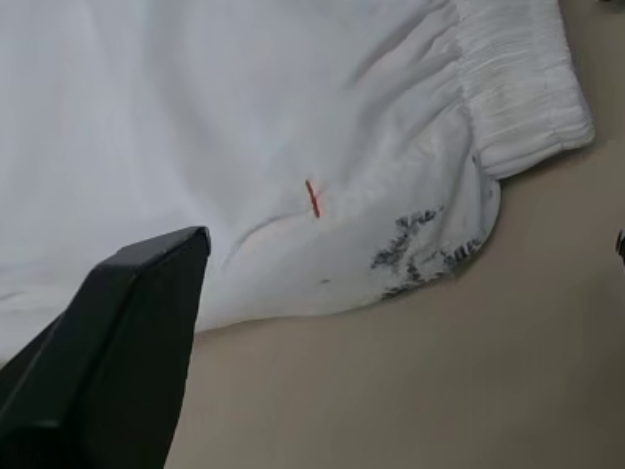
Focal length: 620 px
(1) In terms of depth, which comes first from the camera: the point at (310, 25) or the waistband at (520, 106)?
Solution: The waistband at (520, 106).
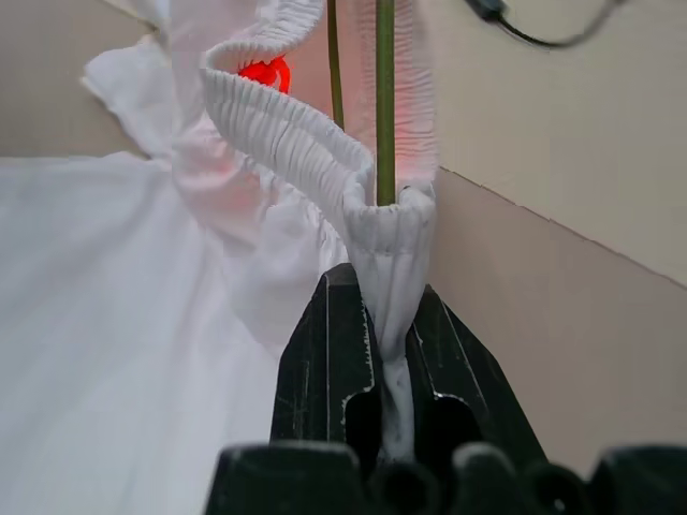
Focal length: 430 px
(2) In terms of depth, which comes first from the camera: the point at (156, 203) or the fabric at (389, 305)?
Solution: The fabric at (389, 305).
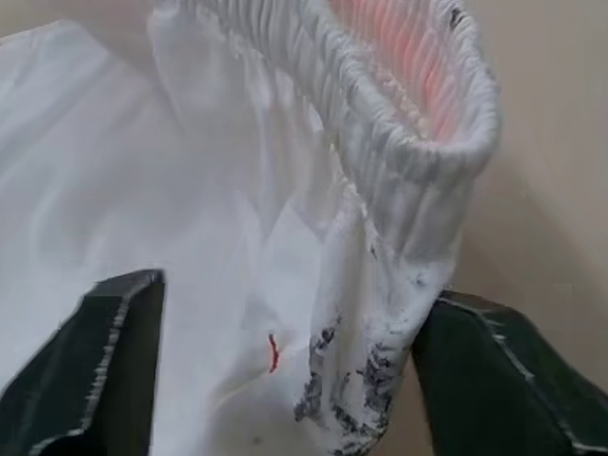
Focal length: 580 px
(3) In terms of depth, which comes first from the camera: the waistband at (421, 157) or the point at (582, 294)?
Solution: The waistband at (421, 157).
